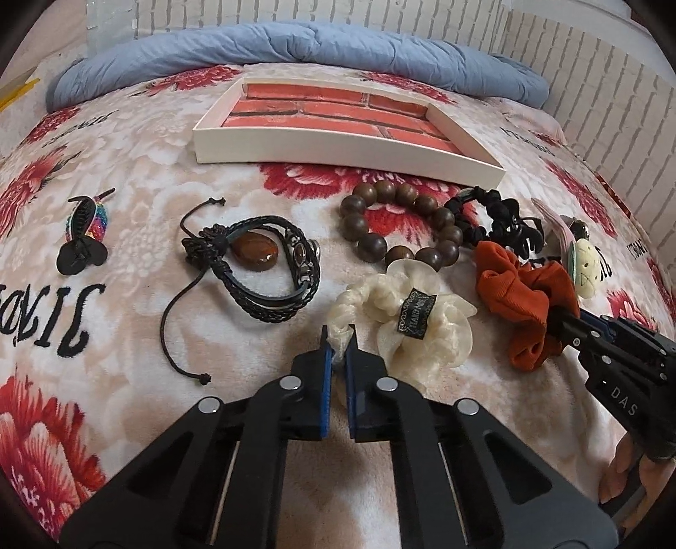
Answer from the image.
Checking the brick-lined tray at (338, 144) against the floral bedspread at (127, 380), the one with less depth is the floral bedspread.
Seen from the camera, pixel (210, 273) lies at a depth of 0.142 m.
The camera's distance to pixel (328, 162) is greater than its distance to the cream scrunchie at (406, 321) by 0.102 m.
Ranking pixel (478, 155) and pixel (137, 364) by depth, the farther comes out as pixel (478, 155).
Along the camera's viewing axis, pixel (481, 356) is 0.134 m out.
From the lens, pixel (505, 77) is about 0.628 m away.
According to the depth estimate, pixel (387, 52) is 0.600 m from the camera.
